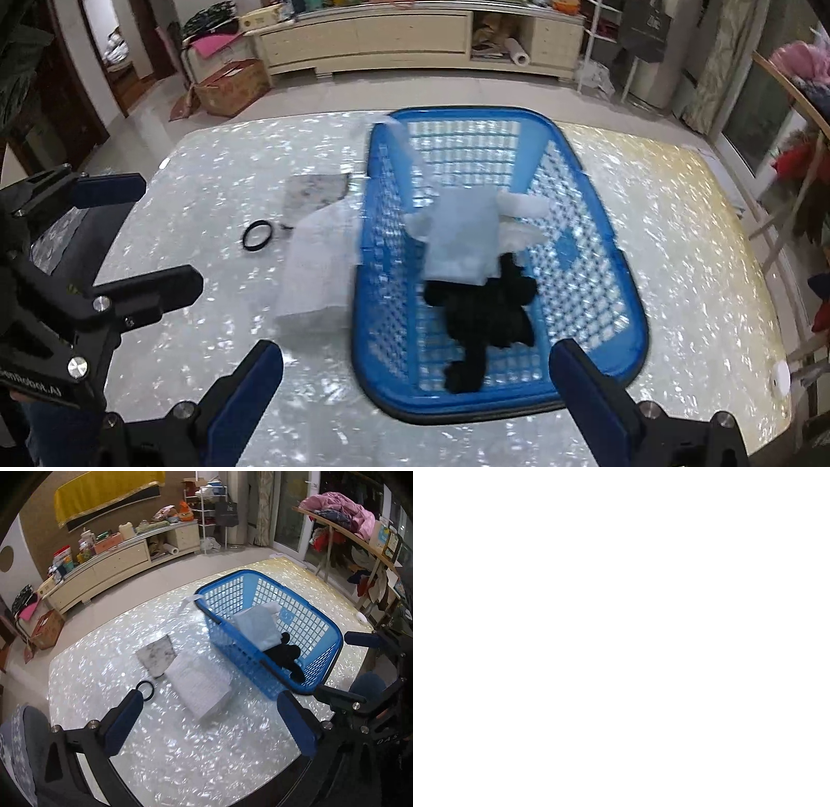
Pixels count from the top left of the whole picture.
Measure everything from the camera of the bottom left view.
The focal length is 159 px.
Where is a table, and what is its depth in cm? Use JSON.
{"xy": [180, 755], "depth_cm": 24.1}
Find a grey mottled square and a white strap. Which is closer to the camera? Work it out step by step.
Grey mottled square: at (156, 655), depth ≈ 35.6 cm
White strap: at (197, 597), depth ≈ 27.6 cm
Comparison: 27.6 < 35.6
Closer to the camera: white strap
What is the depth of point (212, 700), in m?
0.27
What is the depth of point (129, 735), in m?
0.26
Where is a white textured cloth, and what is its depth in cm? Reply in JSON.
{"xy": [199, 682], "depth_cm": 29.1}
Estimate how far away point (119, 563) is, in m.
1.20
